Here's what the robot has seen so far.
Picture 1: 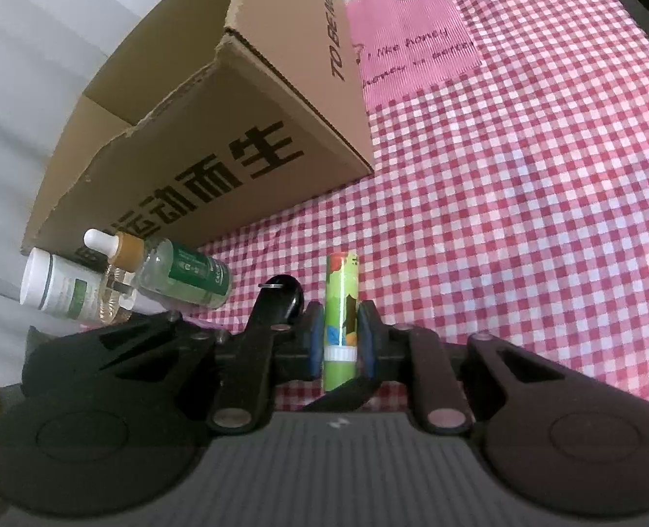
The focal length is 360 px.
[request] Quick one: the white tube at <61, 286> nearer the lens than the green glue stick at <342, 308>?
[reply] No
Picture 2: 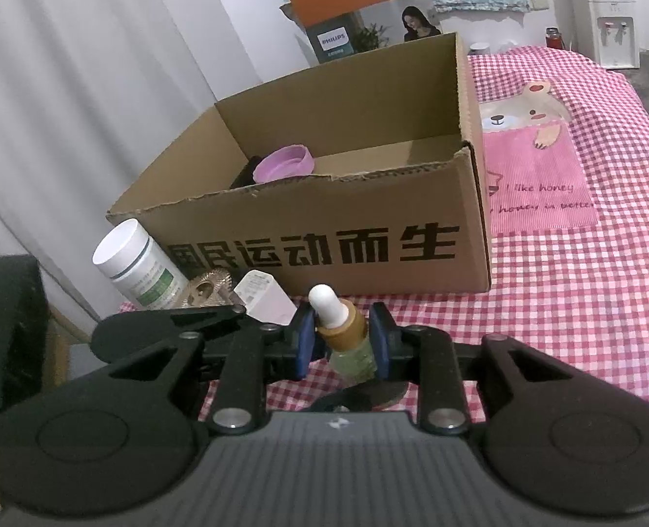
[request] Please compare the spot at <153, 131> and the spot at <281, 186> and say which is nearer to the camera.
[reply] spot at <281, 186>
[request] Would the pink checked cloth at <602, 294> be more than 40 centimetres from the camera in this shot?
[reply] No
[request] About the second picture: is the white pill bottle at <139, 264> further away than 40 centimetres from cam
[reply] No
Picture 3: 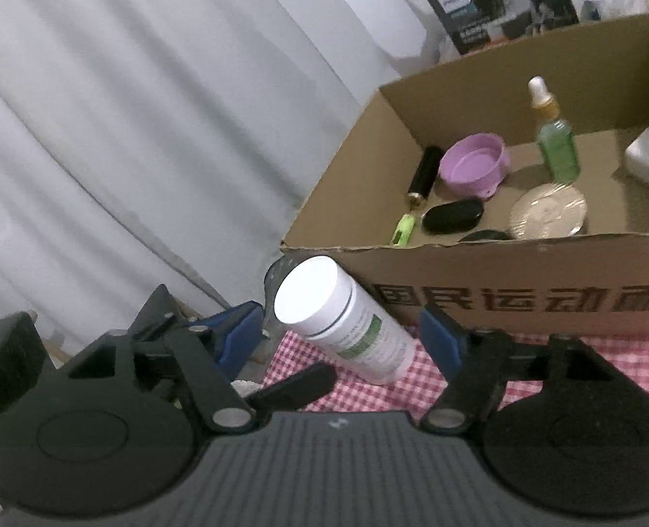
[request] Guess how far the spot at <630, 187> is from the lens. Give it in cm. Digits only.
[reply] 22.2
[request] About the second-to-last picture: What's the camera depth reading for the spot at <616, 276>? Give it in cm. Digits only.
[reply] 19.4
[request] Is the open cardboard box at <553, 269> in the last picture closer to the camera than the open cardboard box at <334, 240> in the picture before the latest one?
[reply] Yes
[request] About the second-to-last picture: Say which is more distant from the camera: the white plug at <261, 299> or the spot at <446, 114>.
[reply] spot at <446, 114>
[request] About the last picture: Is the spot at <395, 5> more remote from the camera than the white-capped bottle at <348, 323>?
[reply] Yes
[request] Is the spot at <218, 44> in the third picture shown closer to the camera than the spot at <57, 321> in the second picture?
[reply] No
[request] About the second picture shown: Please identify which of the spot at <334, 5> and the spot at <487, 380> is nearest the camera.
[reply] spot at <487, 380>
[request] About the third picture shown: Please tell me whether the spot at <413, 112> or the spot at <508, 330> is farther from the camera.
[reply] spot at <413, 112>
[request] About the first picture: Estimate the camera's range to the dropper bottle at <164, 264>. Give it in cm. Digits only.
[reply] 20.4
